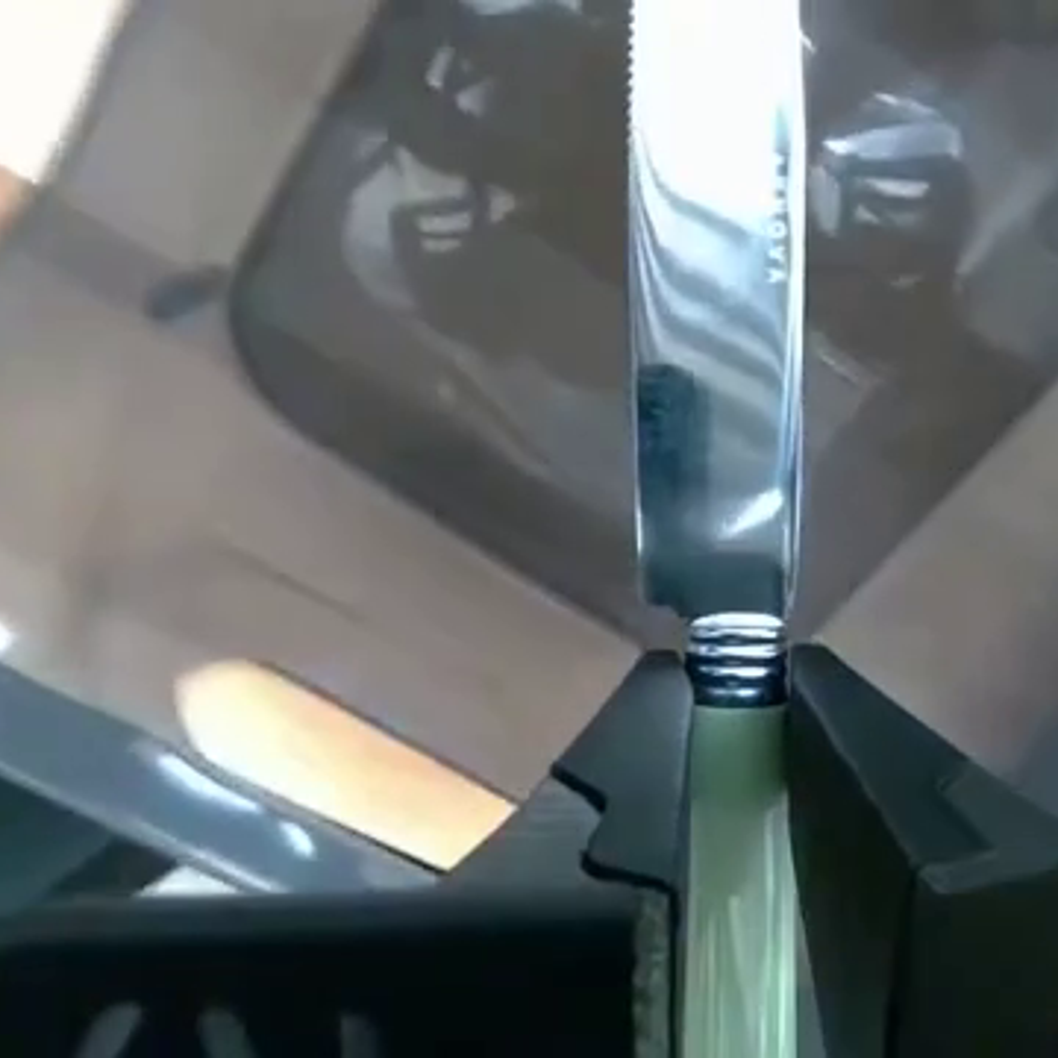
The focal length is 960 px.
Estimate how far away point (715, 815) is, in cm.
9.8
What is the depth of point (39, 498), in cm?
17.3
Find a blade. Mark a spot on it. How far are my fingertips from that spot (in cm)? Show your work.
Where the fingertips would meet: at (732, 693), depth ~ 10.9 cm
Blade: at (718, 77), depth ~ 9.2 cm
Ahead = object depth - fingertip depth = 9.2 - 10.9 = -1.7 cm
Right of the fingertips ~ -0.3 cm
Down from the fingertips ~ -6.2 cm
Distance = sqrt(ahead**2 + right**2 + down**2) = sqrt((-1.7)**2 + (-0.3)**2 + (-6.2)**2) = 6.4 cm
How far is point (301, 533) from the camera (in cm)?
17.6
